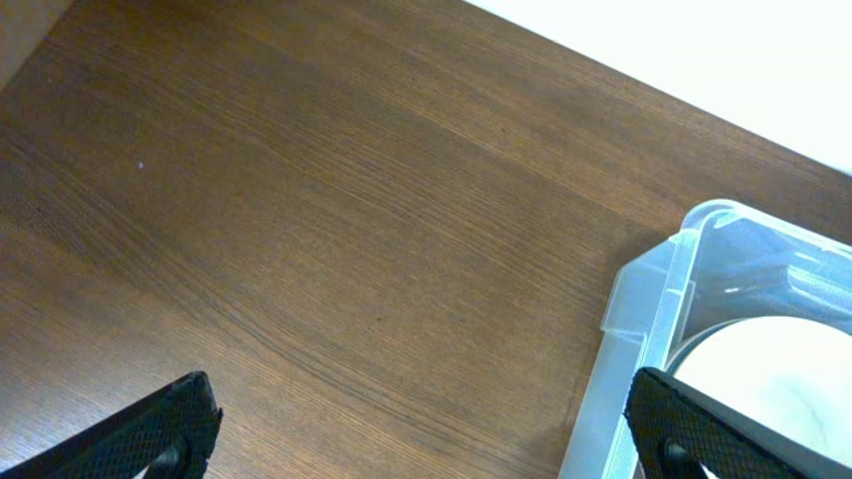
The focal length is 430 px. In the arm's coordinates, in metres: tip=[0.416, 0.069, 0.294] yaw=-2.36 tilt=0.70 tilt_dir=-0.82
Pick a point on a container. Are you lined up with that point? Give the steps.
Container: at (743, 266)
Where the gripper would land if lowered straight down: (414, 357)
Error right in the picture ≈ 0.271 m
Error up in the picture ≈ 0.077 m
Picture right, in the arm's axes = (cos(yaw), sin(yaw)) = (cos(-2.36), sin(-2.36)) = (-0.710, -0.704)
Picture up, in the arm's axes = (-sin(yaw), cos(yaw)) = (0.704, -0.710)
Move = error right × picture right + error up × picture up = 0.271 × (-0.710, -0.704) + 0.077 × (0.704, -0.710) = (-0.138, -0.245) m
New position = tip + move = (0.416, 0.069) + (-0.138, -0.245) = (0.278, -0.176) m
Distance to move = √((-0.138)² + (-0.245)²) = 0.281 m
Lined up (within 0.02 m)? 0.281 ≥ 0.02, so no
